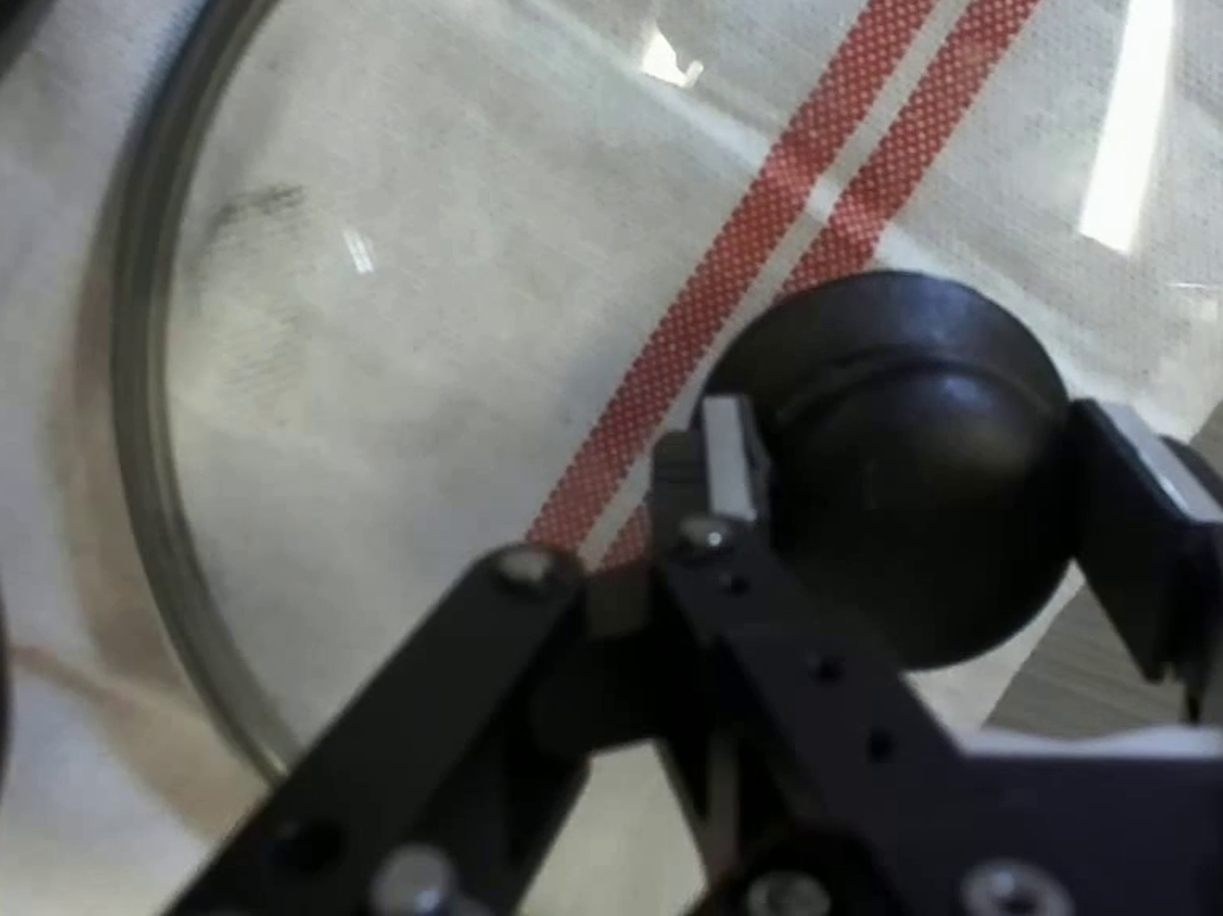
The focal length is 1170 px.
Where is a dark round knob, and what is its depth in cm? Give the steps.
Location: (926, 552)
Endpoints: (847, 277), (990, 649)
Span in the image = √((990 − 847)² + (649 − 277)²) = 399 px
Physical span ≈ 5.6 cm
Distance from the camera = focal length × physical span ÷ span in the image = 1170 × 5.6 ÷ 399 = 16.4 cm
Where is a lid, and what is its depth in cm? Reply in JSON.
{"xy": [438, 234], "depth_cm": 20.0}
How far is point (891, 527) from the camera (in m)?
0.155
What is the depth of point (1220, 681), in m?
0.118
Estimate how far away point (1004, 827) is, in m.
0.077
